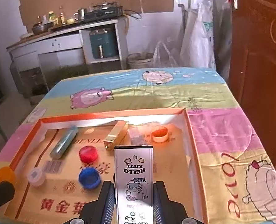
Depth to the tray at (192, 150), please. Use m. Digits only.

0.265

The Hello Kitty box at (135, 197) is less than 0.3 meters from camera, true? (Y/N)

Y

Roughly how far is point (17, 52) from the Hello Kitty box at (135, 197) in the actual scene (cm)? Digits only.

208.2

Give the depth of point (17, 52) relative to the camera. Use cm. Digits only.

163.0

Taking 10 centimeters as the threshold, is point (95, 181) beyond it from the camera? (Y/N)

Y

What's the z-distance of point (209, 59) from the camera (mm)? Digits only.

1311

